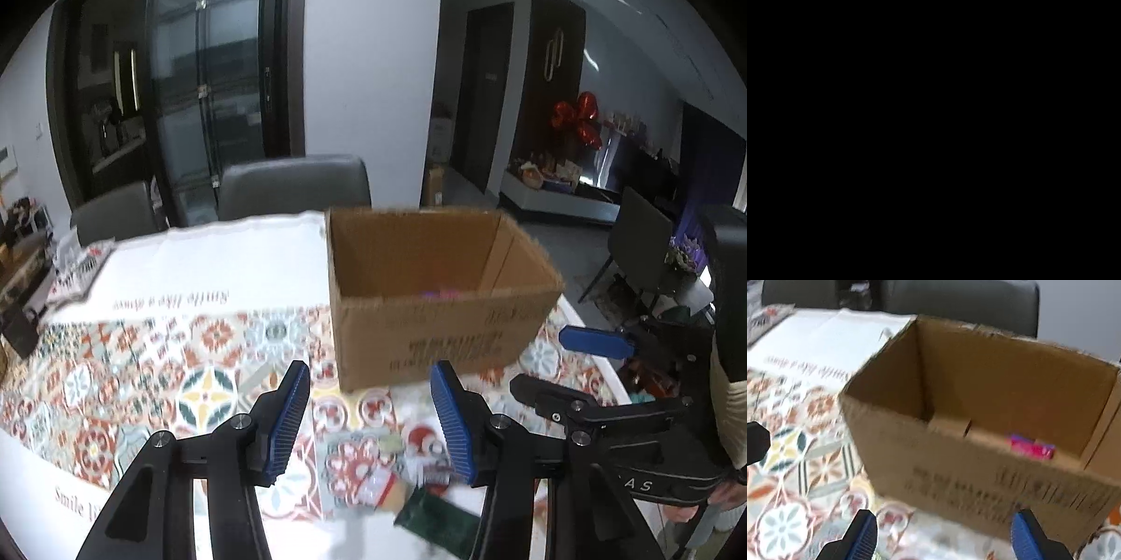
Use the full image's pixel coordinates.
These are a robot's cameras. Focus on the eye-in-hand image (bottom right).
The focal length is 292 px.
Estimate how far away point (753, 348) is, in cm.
61.6
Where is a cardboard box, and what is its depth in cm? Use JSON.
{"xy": [987, 461], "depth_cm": 19.4}
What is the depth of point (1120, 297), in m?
1.00
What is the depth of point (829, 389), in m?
0.47
